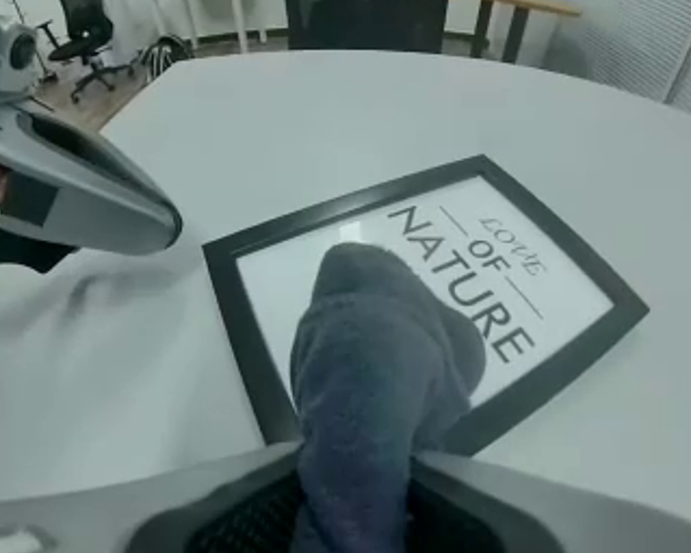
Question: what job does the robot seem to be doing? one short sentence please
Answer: it seems to be wiping a picture frame with a cloth.

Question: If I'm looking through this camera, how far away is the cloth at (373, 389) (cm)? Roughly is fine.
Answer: The camera is 8 cm from the cloth at (373, 389).

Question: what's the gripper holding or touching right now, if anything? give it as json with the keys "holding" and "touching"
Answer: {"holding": "dark blue-grey cloth", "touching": ["dark blue-grey cloth"]}

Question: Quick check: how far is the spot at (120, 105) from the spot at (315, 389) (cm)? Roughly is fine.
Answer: Roughly 322 cm.

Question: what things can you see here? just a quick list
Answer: framed sign, dark cloth, white table, office chairs, another robot arm

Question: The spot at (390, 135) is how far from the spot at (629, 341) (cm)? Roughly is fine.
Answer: Best guess: 22 cm.

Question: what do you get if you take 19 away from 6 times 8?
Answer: 29

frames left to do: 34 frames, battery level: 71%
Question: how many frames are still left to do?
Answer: there are 34 frames left to do.

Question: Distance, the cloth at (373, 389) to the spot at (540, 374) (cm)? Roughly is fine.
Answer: I get 9 cm.

